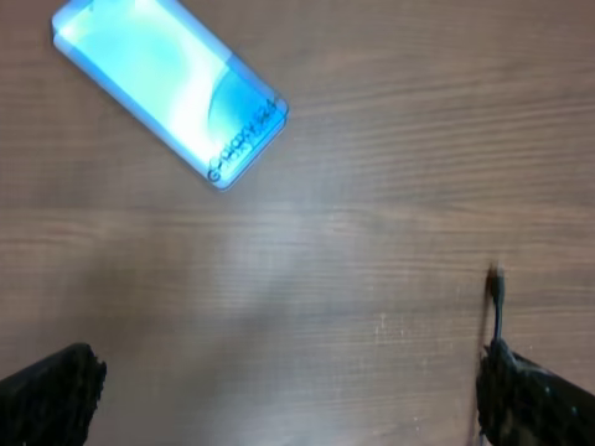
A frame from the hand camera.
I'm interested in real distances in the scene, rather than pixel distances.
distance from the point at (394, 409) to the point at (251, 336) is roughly 12.0cm
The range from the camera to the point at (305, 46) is 30.3cm.
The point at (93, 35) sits 26.3cm from the camera.
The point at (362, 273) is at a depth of 29.7cm.
